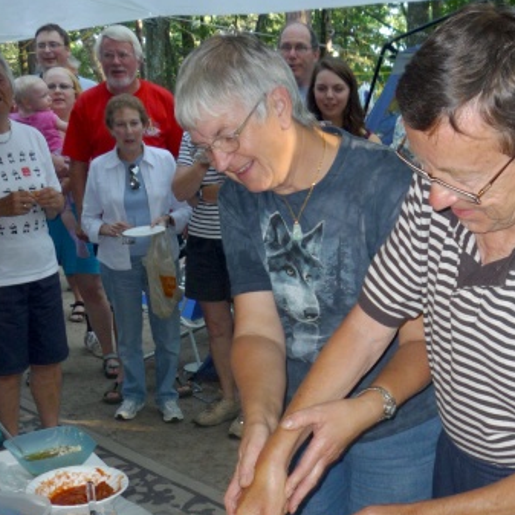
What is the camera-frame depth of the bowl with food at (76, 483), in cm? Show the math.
Edge pixels: (29, 493), (127, 477)
Real size parallel to the image plane ≈ 21.8 cm
Size in pixels = √((127 − 29)² + (493 − 477)²) = 99 px
Focal length ≈ 820 px
Distance from the camera = focal length × real size ÷ size in pixels = 820 × 21.8 ÷ 99 = 180.6 cm
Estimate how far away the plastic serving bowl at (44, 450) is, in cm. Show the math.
Edge pixels: (15, 459), (92, 438)
Real size parallel to the image plane ≈ 19.3 cm
Size in pixels = √((92 − 15)² + (459 − 438)²) = 80 px
Distance from the camera = focal length × real size ÷ size in pixels = 820 × 19.3 ÷ 80 = 197.8 cm
